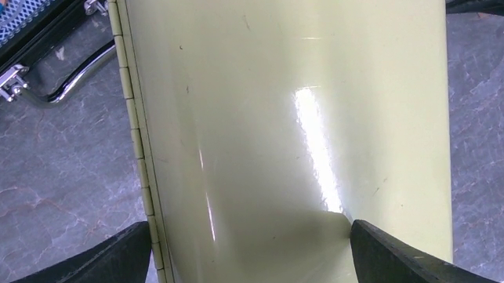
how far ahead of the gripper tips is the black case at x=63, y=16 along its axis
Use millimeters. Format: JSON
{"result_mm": 177}
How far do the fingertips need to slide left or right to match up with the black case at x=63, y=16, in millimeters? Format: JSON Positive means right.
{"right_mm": -141}
